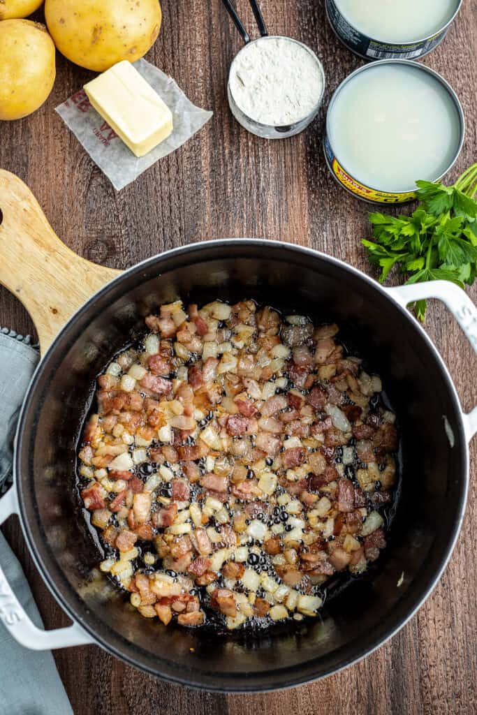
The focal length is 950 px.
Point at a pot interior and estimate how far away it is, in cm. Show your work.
Location: (413, 505)
Edge pixels: (20, 463), (464, 470)
Size in pixels = sqrt((464 - 20)^2 + (470 - 463)^2) = 444 px
Real size: about 26.7 cm
Distance from the camera = focal length * real size / size in pixels = 950 * 26.7 / 444 = 57.1 cm
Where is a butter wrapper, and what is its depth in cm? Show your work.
Location: (112, 142)
Edge pixels: (80, 142), (211, 112)
Size in pixels = sqrt((211 - 80)^2 + (142 - 112)^2) = 134 px
Real size: about 8.7 cm
Distance from the camera = focal length * real size / size in pixels = 950 * 8.7 / 134 = 61.7 cm
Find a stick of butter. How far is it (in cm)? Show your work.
Location: (130, 107)
Edge pixels: (102, 73), (159, 143)
Size in pixels = sqrt((159 - 102)^2 + (143 - 73)^2) = 90 px
Real size: about 5.6 cm
Distance from the camera = focal length * real size / size in pixels = 950 * 5.6 / 90 = 59.1 cm
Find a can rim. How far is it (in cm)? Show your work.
Location: (424, 70)
Edge pixels: (334, 91), (464, 136)
Size in pixels = sqrt((464 - 334)^2 + (136 - 91)^2) = 138 px
Real size: about 8.6 cm
Distance from the camera = focal length * real size / size in pixels = 950 * 8.6 / 138 = 59.2 cm
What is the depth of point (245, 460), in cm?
60.3
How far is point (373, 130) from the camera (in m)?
0.59
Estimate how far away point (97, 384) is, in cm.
61.2
